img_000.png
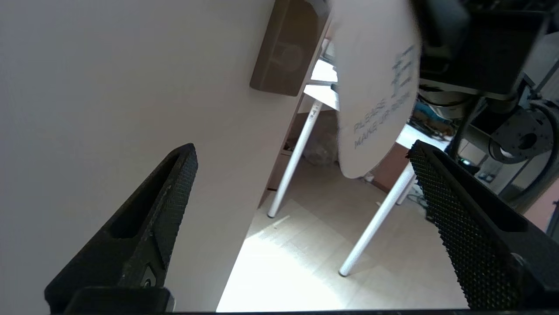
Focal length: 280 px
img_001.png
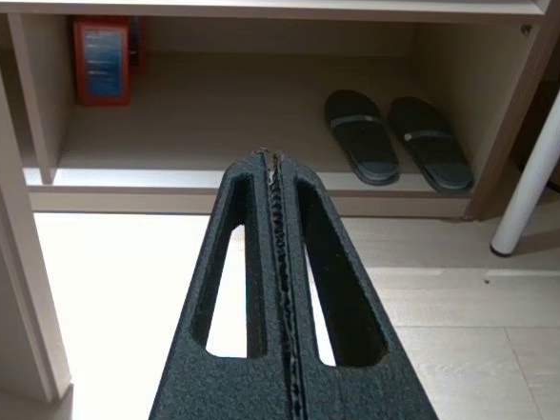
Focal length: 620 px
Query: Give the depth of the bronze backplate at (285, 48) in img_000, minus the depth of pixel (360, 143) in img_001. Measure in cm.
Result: -85.8 centimeters.
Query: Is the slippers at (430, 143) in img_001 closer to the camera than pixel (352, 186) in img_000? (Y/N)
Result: Y.
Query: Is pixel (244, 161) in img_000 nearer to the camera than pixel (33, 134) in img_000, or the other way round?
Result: Pixel (33, 134) in img_000.
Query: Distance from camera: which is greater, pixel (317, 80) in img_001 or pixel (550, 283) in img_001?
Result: Pixel (317, 80) in img_001.
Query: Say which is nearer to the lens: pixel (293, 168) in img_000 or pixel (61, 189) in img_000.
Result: Pixel (61, 189) in img_000.
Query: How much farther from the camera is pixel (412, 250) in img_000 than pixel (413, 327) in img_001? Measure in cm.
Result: 66.7 centimeters.
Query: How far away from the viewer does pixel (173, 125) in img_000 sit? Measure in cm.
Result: 34.4 centimeters.
